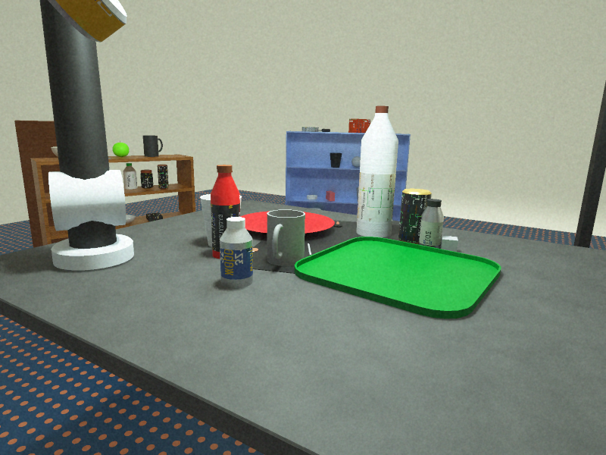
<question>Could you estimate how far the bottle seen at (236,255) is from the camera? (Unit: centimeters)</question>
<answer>about 65.3 cm</answer>
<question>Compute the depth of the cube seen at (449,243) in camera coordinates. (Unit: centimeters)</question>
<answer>about 86.9 cm</answer>
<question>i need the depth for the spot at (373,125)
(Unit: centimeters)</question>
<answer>about 94.8 cm</answer>
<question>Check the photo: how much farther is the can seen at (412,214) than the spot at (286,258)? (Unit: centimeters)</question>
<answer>about 15.0 cm</answer>
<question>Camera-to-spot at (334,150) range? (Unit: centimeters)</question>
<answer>about 255.1 cm</answer>
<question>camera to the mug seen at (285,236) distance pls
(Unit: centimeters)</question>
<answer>about 75.9 cm</answer>
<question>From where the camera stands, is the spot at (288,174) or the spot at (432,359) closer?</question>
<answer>the spot at (432,359)</answer>
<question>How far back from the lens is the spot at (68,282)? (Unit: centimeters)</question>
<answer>about 67.5 cm</answer>
